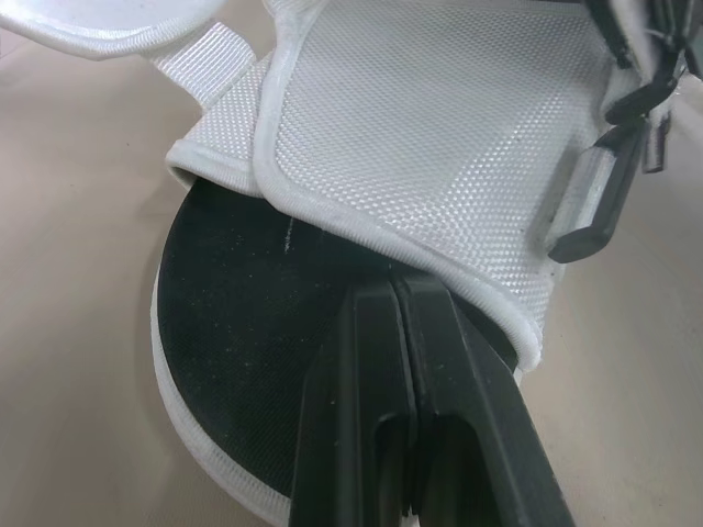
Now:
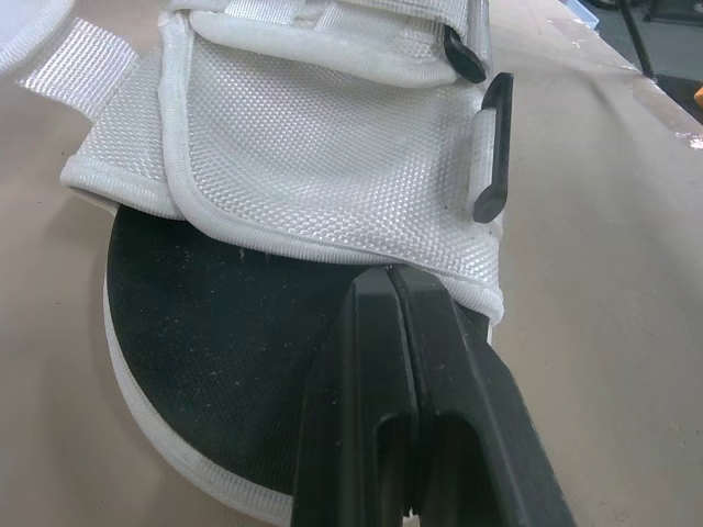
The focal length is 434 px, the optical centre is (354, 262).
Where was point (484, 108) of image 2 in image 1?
moved
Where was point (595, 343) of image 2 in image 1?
[650, 341]
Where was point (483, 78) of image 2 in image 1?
moved
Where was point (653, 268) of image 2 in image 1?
out of view
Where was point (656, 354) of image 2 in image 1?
out of view
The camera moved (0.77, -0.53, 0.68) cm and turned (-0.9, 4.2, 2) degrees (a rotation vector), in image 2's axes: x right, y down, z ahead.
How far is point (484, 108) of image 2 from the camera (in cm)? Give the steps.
Match in image 1: it moved, so can't triangulate
Depth ≈ 10.5 cm
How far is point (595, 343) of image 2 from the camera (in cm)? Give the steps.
Match in image 1: (650, 341)
Lens distortion: small
Corrected for the turn = (650, 341) rotated by (0.9, -4.2, -2) degrees = (607, 321)
Shift in y = 321 - 343 = -22 px
Pixels from centre = 321 - 262 = 59 px
Depth = (focal length · move down - pixels from centre · move ahead) / shift = (434 · (-0.53) - 59 · 0.68) / (-22) = (-230.02 - 40.12) / (-22) = -270.14 / (-22) = 12.3 cm
